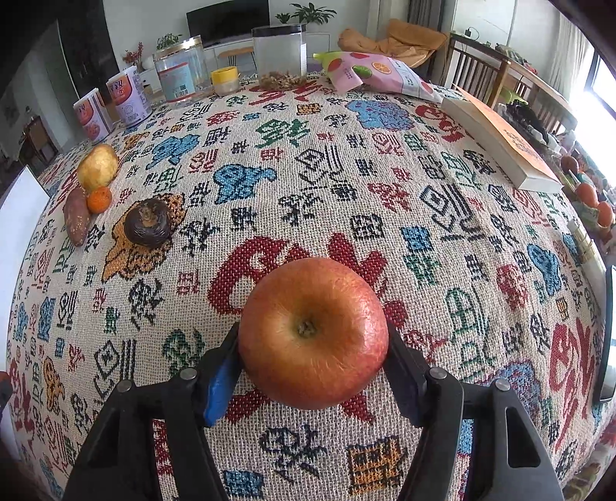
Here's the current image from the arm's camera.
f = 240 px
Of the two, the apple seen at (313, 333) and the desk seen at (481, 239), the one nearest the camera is the apple.
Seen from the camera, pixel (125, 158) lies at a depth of 23 centimeters.
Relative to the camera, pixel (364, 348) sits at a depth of 8 centimeters.
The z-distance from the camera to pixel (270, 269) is 15 centimeters.
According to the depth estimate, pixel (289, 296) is 9 centimeters from the camera.
